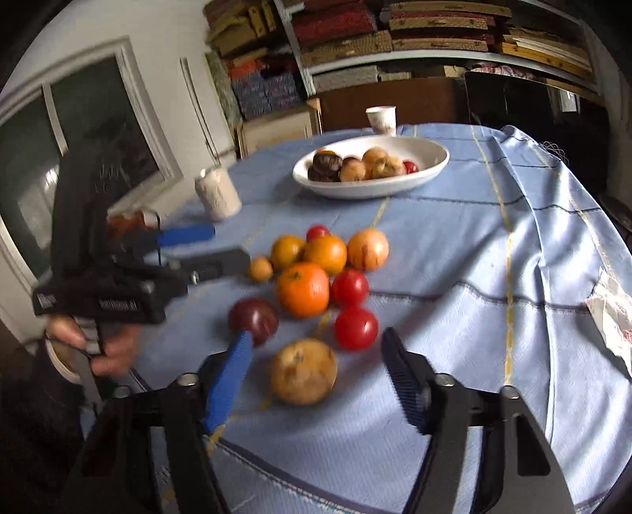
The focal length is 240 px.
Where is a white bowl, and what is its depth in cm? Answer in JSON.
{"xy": [356, 189], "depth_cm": 28.2}
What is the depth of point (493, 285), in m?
0.162
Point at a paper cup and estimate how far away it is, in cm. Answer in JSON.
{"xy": [381, 118], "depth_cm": 47.0}
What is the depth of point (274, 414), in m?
0.131
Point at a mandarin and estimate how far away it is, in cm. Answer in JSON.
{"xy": [302, 288], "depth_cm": 17.8}
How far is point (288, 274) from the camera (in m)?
0.185
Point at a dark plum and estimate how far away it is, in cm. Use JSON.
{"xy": [252, 321], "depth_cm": 16.8}
